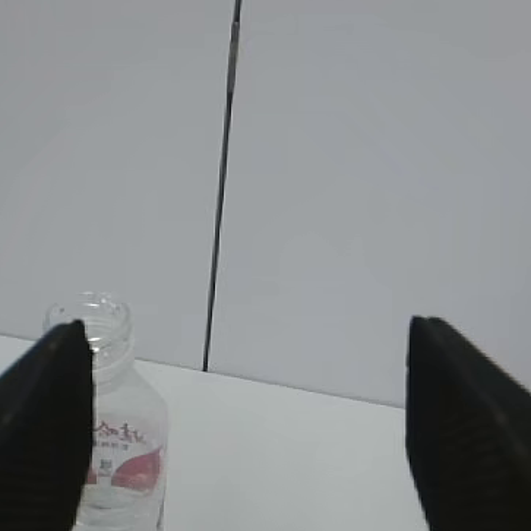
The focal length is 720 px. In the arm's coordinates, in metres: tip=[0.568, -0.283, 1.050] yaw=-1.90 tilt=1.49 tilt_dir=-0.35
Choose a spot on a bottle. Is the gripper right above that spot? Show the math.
Bottle: pixel (117, 480)
Going straight down, the gripper lands: below the image
Offset right in the image ~ -0.020 m
Offset up in the image ~ 0.088 m
Image right, in the arm's axes = (cos(yaw), sin(yaw)) = (cos(-1.90), sin(-1.90)) = (-0.323, -0.946)
Image up, in the arm's axes = (-sin(yaw), cos(yaw)) = (0.946, -0.323)
Move = offset right * image right + offset up * image up = -0.020 * (-0.323, -0.946) + 0.088 * (0.946, -0.323) = (0.090, -0.010) m
Target = tip + move = (0.568, -0.283) + (0.090, -0.010) = (0.658, -0.293) m
Length of the move = sqrt(0.090**2 + (-0.010)**2) = 0.091 m
Lined up (within 0.02 m)? 0.091 >= 0.02, so no
